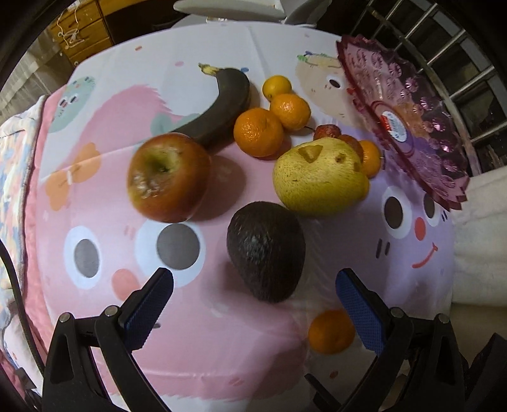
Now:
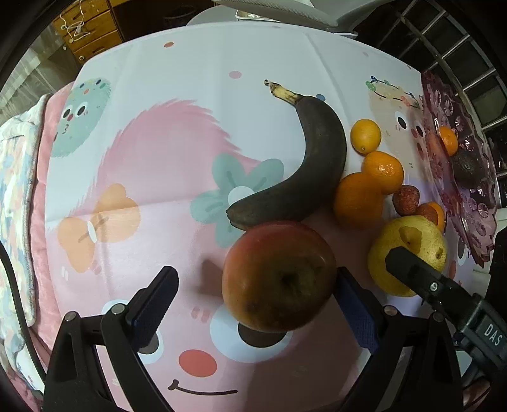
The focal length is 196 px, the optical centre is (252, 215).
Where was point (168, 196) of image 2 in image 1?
[121, 144]
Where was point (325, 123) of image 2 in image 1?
[232, 81]
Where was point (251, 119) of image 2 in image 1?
[183, 91]
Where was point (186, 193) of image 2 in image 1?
[132, 142]
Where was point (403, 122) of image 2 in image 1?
[336, 83]
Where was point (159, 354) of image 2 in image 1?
[98, 277]
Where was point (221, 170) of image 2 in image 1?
[156, 124]
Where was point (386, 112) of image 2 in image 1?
[316, 75]
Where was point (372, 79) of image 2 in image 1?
[306, 53]
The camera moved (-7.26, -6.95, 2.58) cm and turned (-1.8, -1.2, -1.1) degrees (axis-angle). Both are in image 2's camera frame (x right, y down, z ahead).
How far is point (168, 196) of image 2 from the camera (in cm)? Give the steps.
In image 1: (121, 144)
Lens distortion: too large to triangulate
Estimated depth ≈ 14.2 cm
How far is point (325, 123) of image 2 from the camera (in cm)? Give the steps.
In image 1: (232, 81)
Lens distortion: too large to triangulate
Estimated depth ≈ 13.6 cm
